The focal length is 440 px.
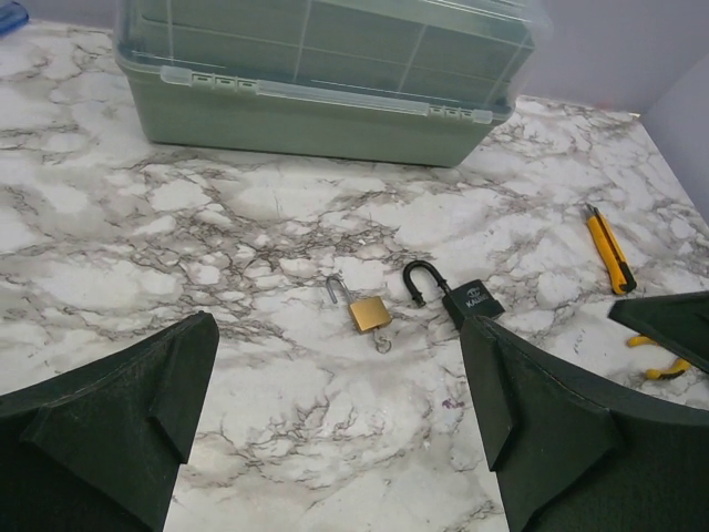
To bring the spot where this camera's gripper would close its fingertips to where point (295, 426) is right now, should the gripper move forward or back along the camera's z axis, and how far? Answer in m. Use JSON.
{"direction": "forward", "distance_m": 0.230}

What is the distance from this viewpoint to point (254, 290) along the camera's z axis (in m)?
0.429

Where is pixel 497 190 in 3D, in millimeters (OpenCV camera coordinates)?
(198, -115, 614)

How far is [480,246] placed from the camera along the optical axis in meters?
0.551

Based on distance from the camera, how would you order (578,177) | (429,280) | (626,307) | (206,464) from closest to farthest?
(626,307)
(206,464)
(429,280)
(578,177)

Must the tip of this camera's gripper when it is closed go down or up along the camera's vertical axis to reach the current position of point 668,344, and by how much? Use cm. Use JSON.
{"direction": "down", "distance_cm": 2.2}

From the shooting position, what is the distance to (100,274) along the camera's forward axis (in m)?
0.391

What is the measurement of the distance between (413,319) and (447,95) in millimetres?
247

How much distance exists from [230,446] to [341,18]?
379 mm

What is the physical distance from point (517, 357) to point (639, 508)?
4.4cm

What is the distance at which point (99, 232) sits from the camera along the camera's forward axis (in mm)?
410

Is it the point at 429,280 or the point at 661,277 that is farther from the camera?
the point at 661,277

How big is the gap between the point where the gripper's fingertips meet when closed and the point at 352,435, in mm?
273

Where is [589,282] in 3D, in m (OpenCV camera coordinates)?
(0.312, 0.014, 0.580)

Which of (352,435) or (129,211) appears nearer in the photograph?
(352,435)

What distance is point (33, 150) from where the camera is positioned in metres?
0.431

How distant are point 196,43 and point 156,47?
3.4 cm

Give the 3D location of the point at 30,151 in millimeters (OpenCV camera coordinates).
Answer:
(-328, -120, 429)

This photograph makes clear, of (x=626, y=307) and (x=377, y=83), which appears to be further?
(x=377, y=83)

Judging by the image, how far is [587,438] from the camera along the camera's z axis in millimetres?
73

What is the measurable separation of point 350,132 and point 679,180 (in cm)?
67.9

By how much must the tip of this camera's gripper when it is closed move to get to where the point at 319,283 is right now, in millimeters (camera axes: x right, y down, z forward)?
(-34, -7, 306)

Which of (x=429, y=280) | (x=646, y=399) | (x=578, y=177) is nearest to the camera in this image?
(x=646, y=399)

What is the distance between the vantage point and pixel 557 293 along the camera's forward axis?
55.2cm

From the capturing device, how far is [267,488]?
34.9cm

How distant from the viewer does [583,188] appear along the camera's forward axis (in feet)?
2.232

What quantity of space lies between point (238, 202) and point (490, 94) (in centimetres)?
30.4
